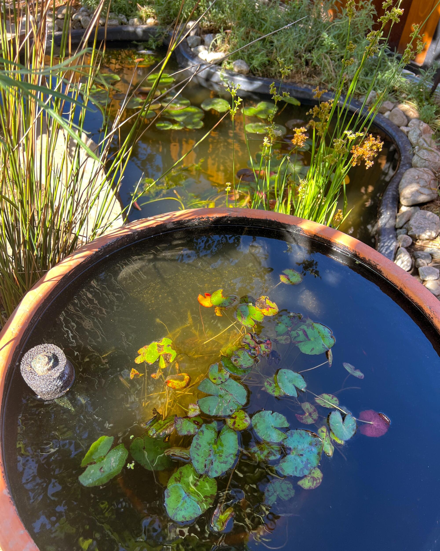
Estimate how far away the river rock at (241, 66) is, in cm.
330.5
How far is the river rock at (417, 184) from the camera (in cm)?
223.2
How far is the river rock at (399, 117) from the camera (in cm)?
279.5
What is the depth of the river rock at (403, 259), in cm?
196.7
